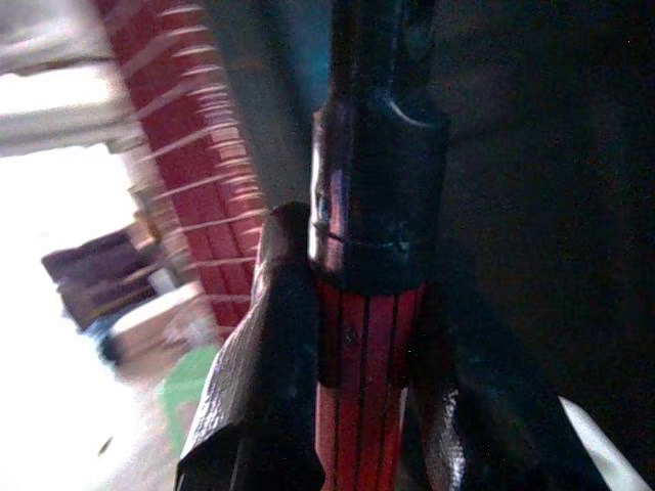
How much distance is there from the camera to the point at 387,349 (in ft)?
0.246

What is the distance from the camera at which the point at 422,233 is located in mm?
66

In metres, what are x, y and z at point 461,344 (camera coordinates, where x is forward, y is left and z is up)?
(0.065, -0.020, -0.016)

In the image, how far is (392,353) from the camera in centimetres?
7.6

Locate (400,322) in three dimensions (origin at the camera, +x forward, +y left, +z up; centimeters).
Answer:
(7.3, -1.2, -1.4)

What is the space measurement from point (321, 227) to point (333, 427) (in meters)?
0.046

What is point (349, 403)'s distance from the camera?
0.083 m

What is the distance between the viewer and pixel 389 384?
3.17 inches

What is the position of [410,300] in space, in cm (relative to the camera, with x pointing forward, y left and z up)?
(7.2, -1.4, -1.0)

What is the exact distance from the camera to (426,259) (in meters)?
0.069

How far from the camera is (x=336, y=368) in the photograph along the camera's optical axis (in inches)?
3.11

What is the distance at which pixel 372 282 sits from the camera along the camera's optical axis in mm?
67

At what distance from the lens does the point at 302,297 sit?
0.230 feet
